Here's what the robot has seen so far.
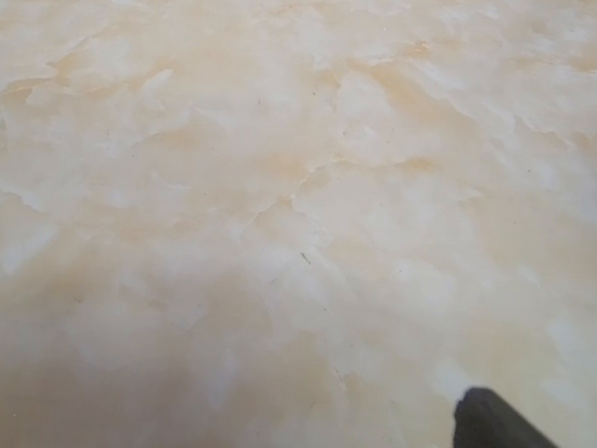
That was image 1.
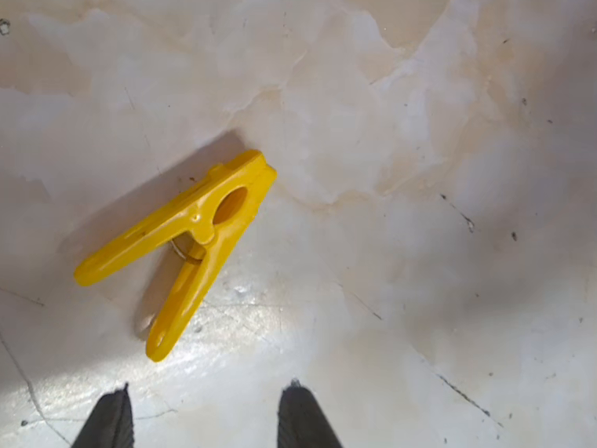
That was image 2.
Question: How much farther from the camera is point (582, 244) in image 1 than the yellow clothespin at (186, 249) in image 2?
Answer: 94 mm

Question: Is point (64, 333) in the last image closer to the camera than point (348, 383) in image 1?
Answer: yes

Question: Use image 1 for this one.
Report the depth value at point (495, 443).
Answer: approx. 97 mm

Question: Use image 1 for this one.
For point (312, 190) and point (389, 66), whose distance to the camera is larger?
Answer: point (389, 66)

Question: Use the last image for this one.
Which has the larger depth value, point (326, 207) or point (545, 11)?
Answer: point (545, 11)

